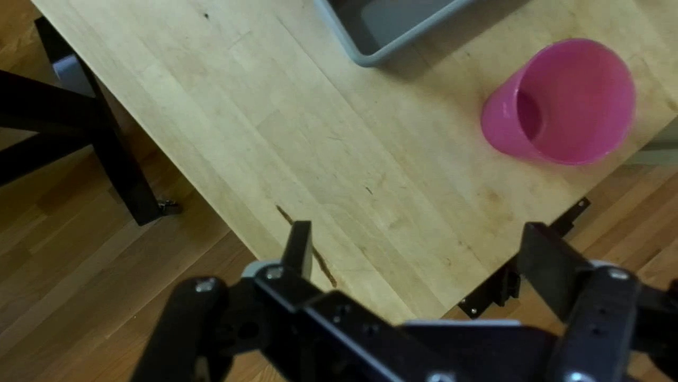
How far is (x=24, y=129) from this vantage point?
32.54 inches

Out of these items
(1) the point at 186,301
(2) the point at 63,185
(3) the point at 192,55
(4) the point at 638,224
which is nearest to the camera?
(1) the point at 186,301

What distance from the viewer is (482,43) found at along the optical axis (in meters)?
0.320

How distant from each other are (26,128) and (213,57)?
76.5 cm

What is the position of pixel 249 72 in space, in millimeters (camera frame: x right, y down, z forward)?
(-74, -97, 313)

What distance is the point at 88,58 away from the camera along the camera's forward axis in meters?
0.307

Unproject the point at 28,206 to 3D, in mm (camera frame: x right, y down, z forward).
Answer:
(-984, 43, 1220)

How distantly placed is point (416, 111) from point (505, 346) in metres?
0.254

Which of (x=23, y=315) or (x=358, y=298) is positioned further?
(x=23, y=315)

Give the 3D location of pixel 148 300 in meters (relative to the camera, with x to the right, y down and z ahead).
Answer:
(-0.620, 0.342, 1.243)

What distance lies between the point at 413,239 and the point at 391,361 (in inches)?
10.15

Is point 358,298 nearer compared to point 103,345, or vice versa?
point 358,298

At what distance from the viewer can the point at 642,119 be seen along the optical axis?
12.93 inches

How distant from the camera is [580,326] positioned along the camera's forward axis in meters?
0.087

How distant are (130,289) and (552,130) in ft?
4.274

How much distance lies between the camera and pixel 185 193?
4.014 feet

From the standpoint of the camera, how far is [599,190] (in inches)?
52.37

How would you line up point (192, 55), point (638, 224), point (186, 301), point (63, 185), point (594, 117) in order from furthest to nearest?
1. point (638, 224)
2. point (63, 185)
3. point (192, 55)
4. point (594, 117)
5. point (186, 301)

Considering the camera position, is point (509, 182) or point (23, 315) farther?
point (23, 315)

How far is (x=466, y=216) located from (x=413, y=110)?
0.327 ft

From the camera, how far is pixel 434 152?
32.3 centimetres

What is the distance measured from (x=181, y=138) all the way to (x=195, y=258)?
101.8 centimetres

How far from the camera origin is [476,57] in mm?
320
